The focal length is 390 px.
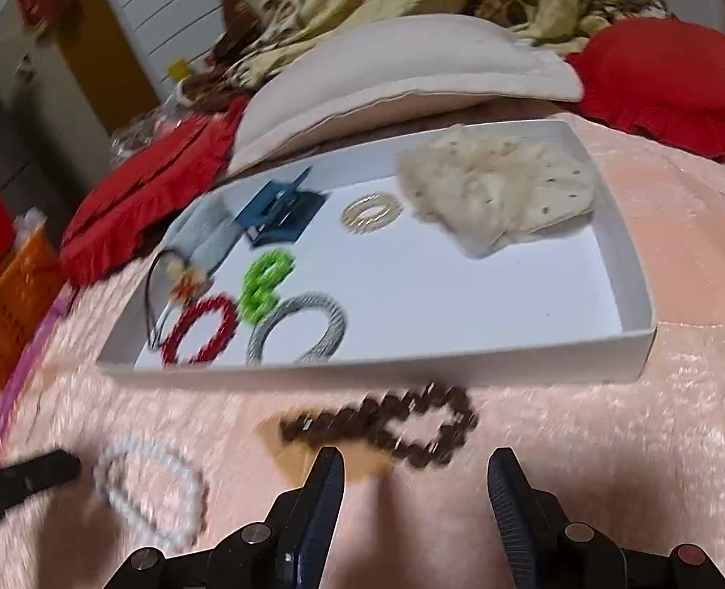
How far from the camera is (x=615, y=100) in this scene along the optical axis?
0.922 feet

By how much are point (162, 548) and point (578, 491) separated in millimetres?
199

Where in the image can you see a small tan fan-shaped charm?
(304, 461)

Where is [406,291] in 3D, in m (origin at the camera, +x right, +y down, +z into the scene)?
(0.024, -0.002, 0.211)

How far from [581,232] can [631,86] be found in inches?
8.80

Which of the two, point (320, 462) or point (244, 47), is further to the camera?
point (244, 47)

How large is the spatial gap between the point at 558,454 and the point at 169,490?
0.195 meters

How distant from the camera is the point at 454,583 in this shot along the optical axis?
0.104 metres

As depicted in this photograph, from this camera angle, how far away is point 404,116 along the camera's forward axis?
1.227 feet

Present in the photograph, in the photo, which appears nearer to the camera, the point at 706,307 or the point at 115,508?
the point at 706,307

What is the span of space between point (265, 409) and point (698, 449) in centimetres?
20.0

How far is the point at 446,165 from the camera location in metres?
0.216

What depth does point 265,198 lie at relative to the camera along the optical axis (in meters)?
0.312

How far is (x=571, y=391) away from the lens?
138 millimetres

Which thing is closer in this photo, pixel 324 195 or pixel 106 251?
pixel 324 195

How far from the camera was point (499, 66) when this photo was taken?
0.299 m

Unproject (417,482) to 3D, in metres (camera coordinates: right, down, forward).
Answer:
(0.020, 0.072, 0.137)

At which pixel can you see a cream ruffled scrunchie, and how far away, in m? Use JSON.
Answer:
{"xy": [494, 189], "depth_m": 0.201}

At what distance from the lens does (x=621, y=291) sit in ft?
0.505
